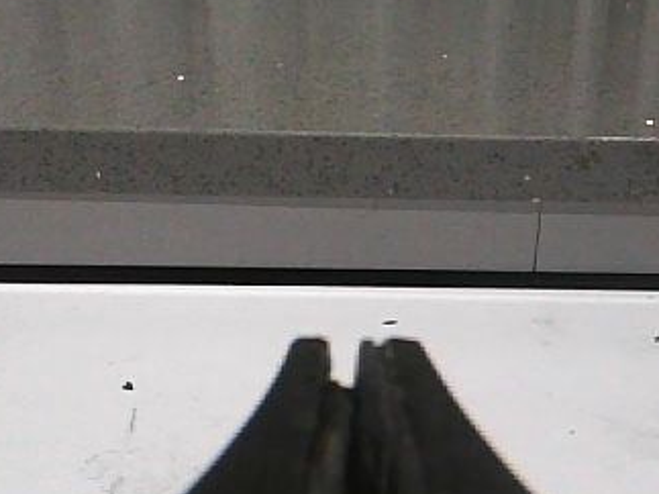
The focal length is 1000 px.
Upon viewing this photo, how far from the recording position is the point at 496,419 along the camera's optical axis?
1.551 feet

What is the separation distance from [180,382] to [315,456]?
41.6 centimetres

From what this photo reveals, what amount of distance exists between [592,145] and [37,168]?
31.5 centimetres

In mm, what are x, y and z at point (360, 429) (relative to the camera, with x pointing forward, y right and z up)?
(114, 3, -20)

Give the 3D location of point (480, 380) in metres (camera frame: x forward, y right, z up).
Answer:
(0.502, 0.075, -0.066)

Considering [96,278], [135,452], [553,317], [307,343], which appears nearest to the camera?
[307,343]

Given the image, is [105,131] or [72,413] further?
[105,131]

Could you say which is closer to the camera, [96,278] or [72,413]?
[72,413]

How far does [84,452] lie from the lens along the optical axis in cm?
45.0

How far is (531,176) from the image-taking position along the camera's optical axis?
0.567m

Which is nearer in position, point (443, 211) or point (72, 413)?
point (72, 413)

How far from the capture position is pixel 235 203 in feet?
1.918

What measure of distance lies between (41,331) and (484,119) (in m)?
0.277

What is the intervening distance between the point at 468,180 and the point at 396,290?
7.8 cm

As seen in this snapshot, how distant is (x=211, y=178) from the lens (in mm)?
576

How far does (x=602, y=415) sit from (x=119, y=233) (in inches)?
11.57

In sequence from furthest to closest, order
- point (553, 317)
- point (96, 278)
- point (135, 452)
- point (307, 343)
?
point (96, 278)
point (553, 317)
point (135, 452)
point (307, 343)

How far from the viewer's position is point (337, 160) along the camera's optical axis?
0.567 meters

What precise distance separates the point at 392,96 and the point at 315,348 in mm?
522

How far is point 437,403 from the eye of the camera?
4.10 inches

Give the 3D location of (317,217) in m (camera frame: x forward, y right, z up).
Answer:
(0.588, -0.007, 0.017)

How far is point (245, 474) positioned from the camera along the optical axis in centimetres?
8.8

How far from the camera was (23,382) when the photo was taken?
19.74 inches
